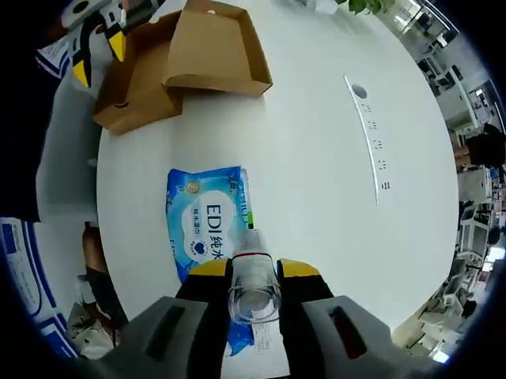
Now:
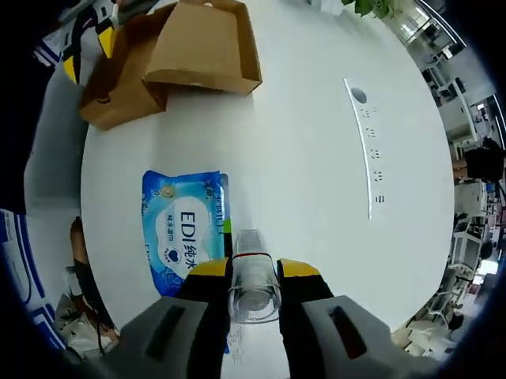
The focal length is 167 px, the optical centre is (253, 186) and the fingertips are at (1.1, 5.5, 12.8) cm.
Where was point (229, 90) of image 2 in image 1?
[240, 92]
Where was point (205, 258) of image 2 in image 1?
[229, 249]
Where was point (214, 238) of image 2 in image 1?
[240, 228]
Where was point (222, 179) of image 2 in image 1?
[242, 174]
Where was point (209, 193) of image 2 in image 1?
[233, 186]
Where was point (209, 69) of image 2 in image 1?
[222, 73]
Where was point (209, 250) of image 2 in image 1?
[235, 240]
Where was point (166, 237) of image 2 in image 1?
[192, 230]
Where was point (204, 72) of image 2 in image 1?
[219, 76]
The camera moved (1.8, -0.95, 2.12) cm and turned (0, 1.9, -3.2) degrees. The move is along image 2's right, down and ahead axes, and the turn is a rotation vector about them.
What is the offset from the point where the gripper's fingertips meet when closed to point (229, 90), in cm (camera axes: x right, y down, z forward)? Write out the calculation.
Same point in image 1: (240, 92)
Lens distortion: too large to triangulate
Depth by eye ~ 20.9 cm
Right of the camera ~ -3.5 cm
Down from the camera ~ -13.9 cm
Offset = (right, down, depth) - fingertips = (-3.5, -13.9, 20.9) - (1.1, 5.5, 12.8) = (-4.6, -19.4, 8.1) cm
If I closed now, would that point be between the fingertips? no
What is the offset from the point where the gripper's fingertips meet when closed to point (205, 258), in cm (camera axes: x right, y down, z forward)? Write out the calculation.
Same point in image 1: (229, 249)
Lens distortion: too large to triangulate
Depth by eye ~ 18.3 cm
Right of the camera ~ -5.9 cm
Down from the camera ~ 8.8 cm
Offset = (right, down, depth) - fingertips = (-5.9, 8.8, 18.3) - (1.1, 5.5, 12.8) = (-7.0, 3.3, 5.5) cm
If I closed now, would that point be between the fingertips? no
